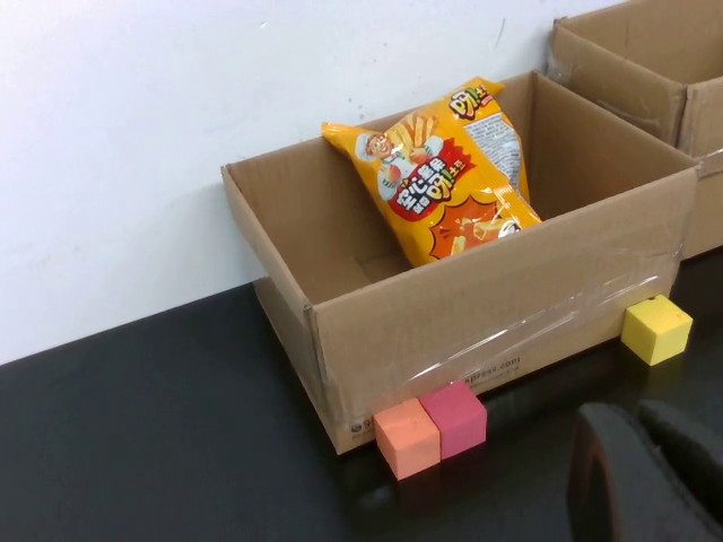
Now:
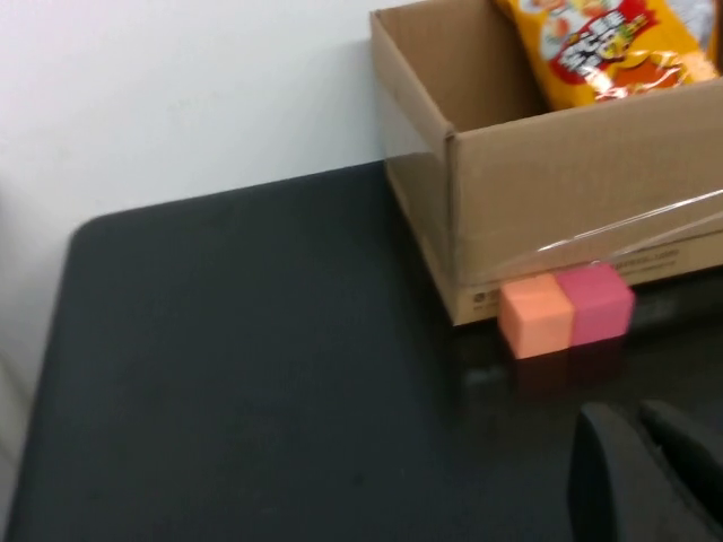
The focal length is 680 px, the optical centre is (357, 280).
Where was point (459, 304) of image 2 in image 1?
[338, 437]
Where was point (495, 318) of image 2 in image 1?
[373, 441]
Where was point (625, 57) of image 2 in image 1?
[451, 196]
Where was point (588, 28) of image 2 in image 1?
[416, 173]
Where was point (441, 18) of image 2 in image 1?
[289, 165]
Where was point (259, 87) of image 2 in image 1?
[123, 239]
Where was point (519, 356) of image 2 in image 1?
[399, 477]
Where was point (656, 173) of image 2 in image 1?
[488, 307]
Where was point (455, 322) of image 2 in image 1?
[338, 451]
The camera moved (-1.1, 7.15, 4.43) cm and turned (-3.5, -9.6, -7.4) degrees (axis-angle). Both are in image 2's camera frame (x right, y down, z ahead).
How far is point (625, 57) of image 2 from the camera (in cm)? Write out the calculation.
Match in image 1: (451, 196)
Lens distortion: small
Without the rotation = (451, 196) rotated by (3.5, 9.6, 7.4) degrees = (586, 170)
Disparity in y = 170 - 57 = 113 px
Pixels from centre = 170 - 280 = -110 px
Depth = (focal length * move down - pixels from centre * move ahead) / disparity = (680 * 7.15 - (-110) * 4.43) / 113 = (4862 - (-487.3)) / 113 = 5349.3 / 113 = 47.3 cm
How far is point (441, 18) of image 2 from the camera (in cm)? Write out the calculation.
Match in image 1: (289, 165)
Lens distortion: small
Without the rotation = (289, 165) rotated by (3.5, 9.6, 7.4) degrees = (421, 121)
Disparity in y = 121 - 18 = 103 px
Pixels from centre = 121 - 280 = -159 px
Depth = (focal length * move down - pixels from centre * move ahead) / disparity = (680 * 7.15 - (-159) * 4.43) / 103 = (4862 - (-704.37)) / 103 = 5566.37 / 103 = 54.0 cm
